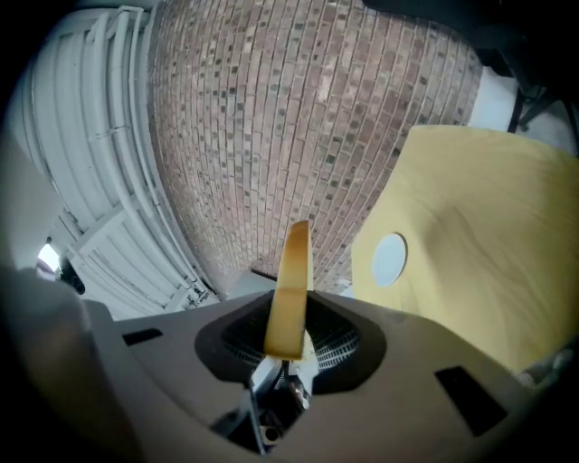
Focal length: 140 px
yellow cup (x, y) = No yellow cup in this image
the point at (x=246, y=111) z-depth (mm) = 583
